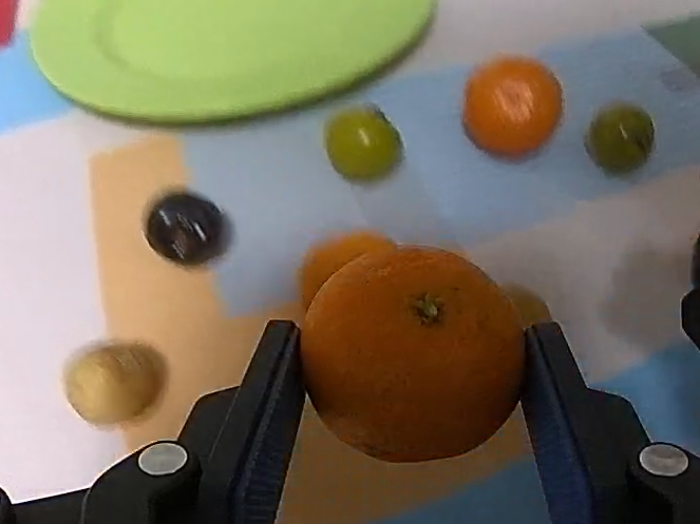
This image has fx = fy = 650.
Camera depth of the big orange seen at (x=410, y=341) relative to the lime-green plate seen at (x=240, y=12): closer.
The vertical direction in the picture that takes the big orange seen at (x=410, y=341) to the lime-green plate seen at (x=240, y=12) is up.
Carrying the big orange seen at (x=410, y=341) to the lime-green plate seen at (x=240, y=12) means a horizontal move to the left in the frame.
